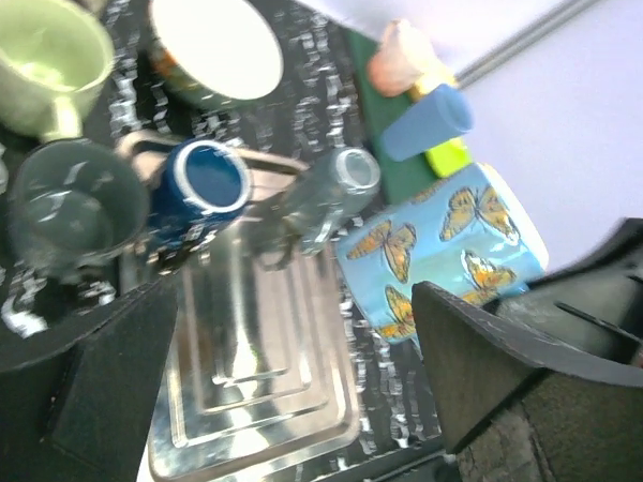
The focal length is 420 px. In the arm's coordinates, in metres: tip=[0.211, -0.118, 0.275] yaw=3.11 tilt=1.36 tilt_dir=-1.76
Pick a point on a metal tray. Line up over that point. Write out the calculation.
Metal tray: at (258, 395)
Spot straight below the gripper: (102, 365)
Offset right in the image ≈ 0.154 m
Offset up in the image ≈ -0.014 m
Image right, in the arm's axes = (cos(yaw), sin(yaw)) = (cos(3.11), sin(3.11)) = (-1.000, 0.032)
Image up, in the arm's axes = (-sin(yaw), cos(yaw)) = (-0.032, -1.000)
Move = offset right × image right + offset up × image up = 0.154 × (-1.000, 0.032) + (-0.014) × (-0.032, -1.000) = (-0.154, 0.019) m
Target = tip + move = (0.211, -0.118) + (-0.154, 0.019) = (0.057, -0.099) m
Length of the move = √((-0.154)² + 0.019²) = 0.155 m
Already lined up (within 0.02 m)? 0.155 ≥ 0.02, so no
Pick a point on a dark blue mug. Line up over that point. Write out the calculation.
Dark blue mug: at (204, 184)
Spot straight below the gripper: (102, 365)
Offset right in the image ≈ 0.033 m
Offset up in the image ≈ 0.146 m
Image right, in the arm's axes = (cos(yaw), sin(yaw)) = (cos(3.11), sin(3.11)) = (-1.000, 0.032)
Image up, in the arm's axes = (-sin(yaw), cos(yaw)) = (-0.032, -1.000)
Move = offset right × image right + offset up × image up = 0.033 × (-1.000, 0.032) + 0.146 × (-0.032, -1.000) = (-0.038, -0.145) m
Target = tip + move = (0.211, -0.118) + (-0.038, -0.145) = (0.173, -0.263) m
Length of the move = √((-0.038)² + (-0.145)²) = 0.150 m
Already lined up (within 0.02 m)? 0.150 ≥ 0.02, so no
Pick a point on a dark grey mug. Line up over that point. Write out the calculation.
Dark grey mug: at (79, 204)
Spot straight below the gripper: (102, 365)
Offset right in the image ≈ -0.047 m
Offset up in the image ≈ 0.134 m
Image right, in the arm's axes = (cos(yaw), sin(yaw)) = (cos(3.11), sin(3.11)) = (-1.000, 0.032)
Image up, in the arm's axes = (-sin(yaw), cos(yaw)) = (-0.032, -1.000)
Move = offset right × image right + offset up × image up = -0.047 × (-1.000, 0.032) + 0.134 × (-0.032, -1.000) = (0.043, -0.136) m
Target = tip + move = (0.211, -0.118) + (0.043, -0.136) = (0.254, -0.254) m
Length of the move = √(0.043² + (-0.136)²) = 0.143 m
Already lined up (within 0.02 m)? 0.143 ≥ 0.02, so no
